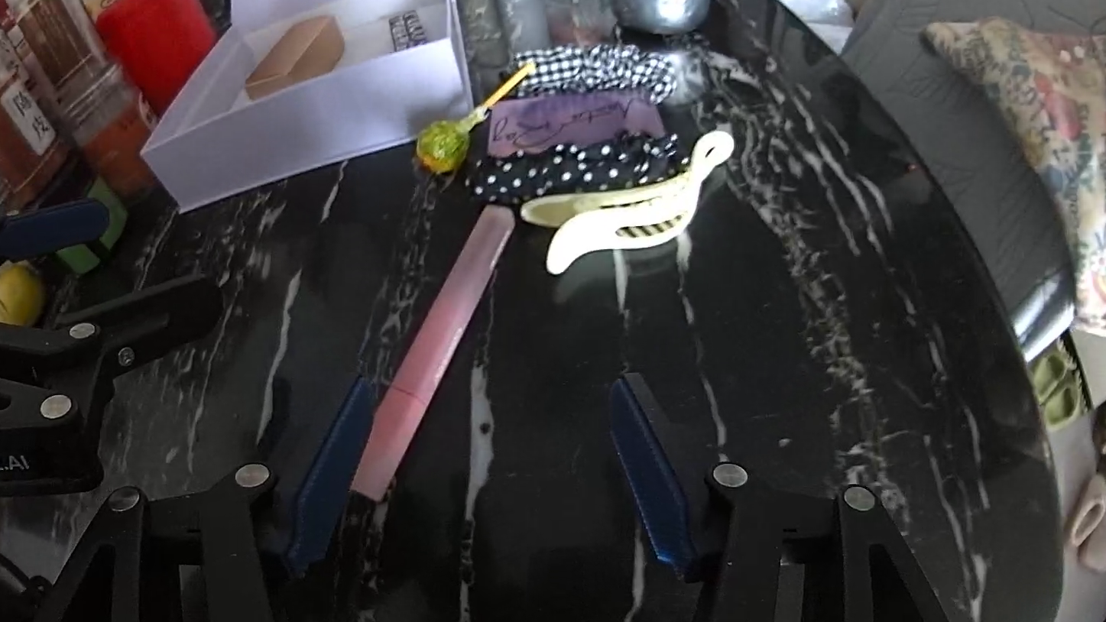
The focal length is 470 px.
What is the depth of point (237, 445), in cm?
17.3
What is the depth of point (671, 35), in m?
0.31
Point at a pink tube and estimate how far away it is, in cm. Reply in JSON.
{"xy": [437, 346], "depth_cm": 17.3}
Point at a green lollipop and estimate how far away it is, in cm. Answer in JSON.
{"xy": [442, 144], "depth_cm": 23.3}
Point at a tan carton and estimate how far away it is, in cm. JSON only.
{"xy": [296, 63], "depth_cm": 30.6}
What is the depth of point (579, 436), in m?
0.15
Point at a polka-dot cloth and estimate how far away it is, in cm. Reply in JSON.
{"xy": [571, 170], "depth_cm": 20.1}
